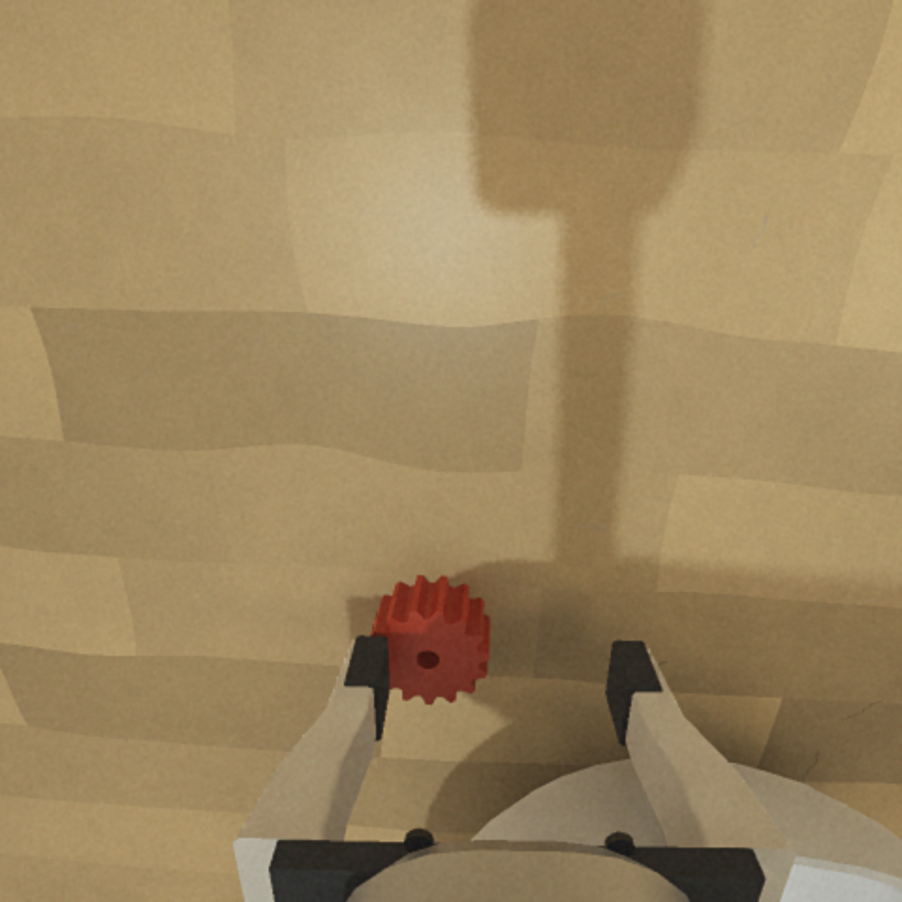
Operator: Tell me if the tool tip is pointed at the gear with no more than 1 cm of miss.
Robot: no
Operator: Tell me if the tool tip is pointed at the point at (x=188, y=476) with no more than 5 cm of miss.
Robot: no
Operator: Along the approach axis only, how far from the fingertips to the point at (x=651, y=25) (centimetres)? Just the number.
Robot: 1.1
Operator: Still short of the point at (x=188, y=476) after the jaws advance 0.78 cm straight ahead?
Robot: yes
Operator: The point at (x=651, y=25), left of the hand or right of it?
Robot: right
